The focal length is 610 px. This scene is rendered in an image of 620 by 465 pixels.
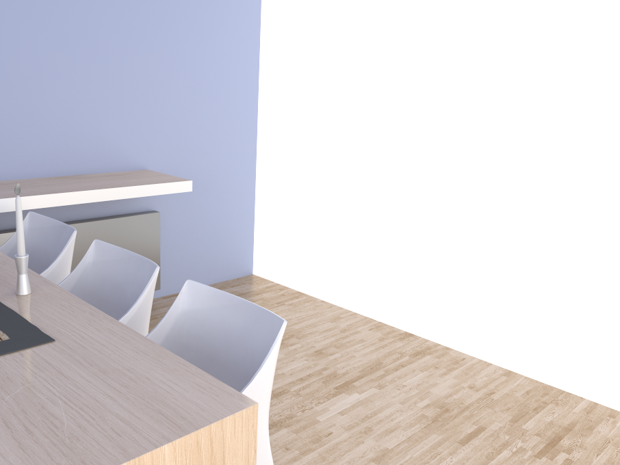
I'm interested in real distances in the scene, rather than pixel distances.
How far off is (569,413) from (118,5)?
122 inches

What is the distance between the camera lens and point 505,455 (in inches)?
95.6

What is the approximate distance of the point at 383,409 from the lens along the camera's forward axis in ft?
8.91

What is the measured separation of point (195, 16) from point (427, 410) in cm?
264

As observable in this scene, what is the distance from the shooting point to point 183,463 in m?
1.19

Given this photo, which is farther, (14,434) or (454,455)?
(454,455)

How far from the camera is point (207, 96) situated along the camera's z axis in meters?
3.88

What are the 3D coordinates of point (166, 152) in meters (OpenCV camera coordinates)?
(-0.89, -0.50, 3.75)

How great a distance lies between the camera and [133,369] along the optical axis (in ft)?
4.71

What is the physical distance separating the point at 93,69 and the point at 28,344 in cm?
218

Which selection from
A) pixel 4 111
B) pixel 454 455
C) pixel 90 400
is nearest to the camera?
pixel 90 400

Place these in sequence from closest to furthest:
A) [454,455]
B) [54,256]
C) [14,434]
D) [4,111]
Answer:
1. [14,434]
2. [454,455]
3. [54,256]
4. [4,111]

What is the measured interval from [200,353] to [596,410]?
6.42 ft

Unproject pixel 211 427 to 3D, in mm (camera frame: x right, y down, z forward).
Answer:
(-199, 394, 1231)

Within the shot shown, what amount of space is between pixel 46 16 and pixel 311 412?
2359 millimetres

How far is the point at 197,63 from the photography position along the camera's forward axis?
12.4ft

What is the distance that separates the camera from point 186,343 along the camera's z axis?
1.87 metres

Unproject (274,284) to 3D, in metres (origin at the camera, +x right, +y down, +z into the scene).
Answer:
(-0.25, 0.37, 4.29)

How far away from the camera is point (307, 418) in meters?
2.61

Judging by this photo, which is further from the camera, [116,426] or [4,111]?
[4,111]

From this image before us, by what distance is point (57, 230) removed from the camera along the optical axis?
258cm

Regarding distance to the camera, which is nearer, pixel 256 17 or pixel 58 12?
pixel 58 12

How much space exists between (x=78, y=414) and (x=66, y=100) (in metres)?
2.41
